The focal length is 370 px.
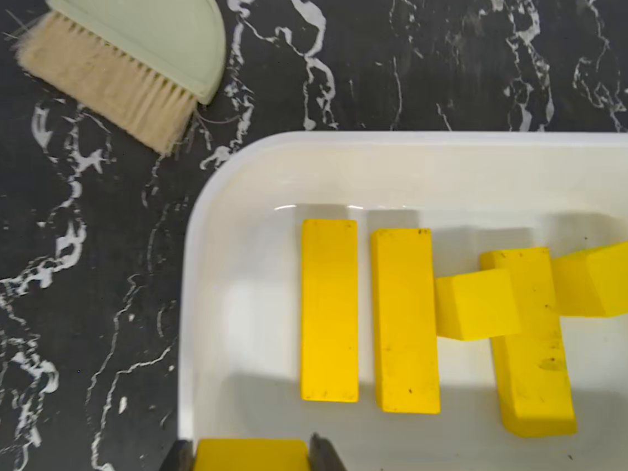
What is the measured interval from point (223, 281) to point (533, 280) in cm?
16.4

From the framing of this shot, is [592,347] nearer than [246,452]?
No

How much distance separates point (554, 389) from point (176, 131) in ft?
0.793

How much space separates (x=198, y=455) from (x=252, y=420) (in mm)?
131

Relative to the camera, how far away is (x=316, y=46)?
243 millimetres

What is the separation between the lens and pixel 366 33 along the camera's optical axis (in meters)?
0.249

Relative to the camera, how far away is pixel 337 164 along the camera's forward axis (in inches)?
7.01

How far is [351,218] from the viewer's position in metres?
0.221

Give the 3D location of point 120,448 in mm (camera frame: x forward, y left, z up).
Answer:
(191, 109, -112)

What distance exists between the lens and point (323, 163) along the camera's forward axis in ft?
0.579

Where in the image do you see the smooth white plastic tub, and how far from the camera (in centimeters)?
[193,271], 14.9 centimeters

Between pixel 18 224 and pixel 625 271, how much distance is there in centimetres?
32.8

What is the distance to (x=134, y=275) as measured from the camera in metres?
0.207

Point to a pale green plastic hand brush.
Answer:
(135, 40)

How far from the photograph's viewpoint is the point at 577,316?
8.61 inches

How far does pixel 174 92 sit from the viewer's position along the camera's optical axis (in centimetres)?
21.7

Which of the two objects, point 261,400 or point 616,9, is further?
point 616,9

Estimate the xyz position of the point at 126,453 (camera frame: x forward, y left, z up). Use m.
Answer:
(0.191, 0.105, -0.115)

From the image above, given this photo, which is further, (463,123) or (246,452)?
(463,123)
